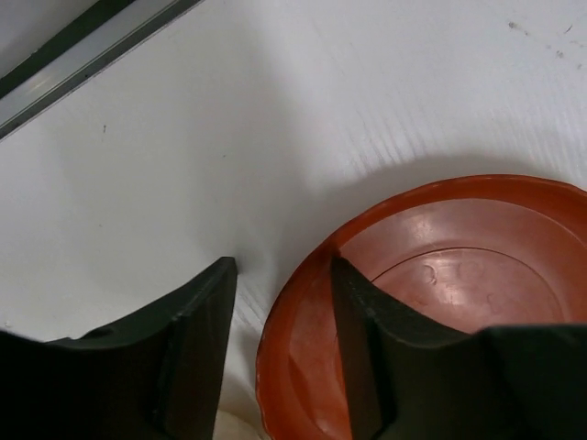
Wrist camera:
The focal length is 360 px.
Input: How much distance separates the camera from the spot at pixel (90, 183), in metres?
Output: 0.142 metres
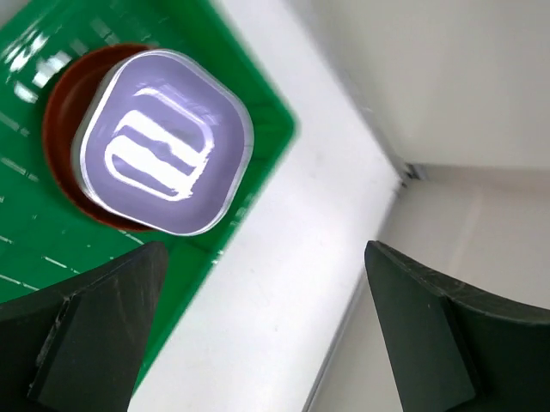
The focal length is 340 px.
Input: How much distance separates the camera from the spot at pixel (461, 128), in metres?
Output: 0.556 metres
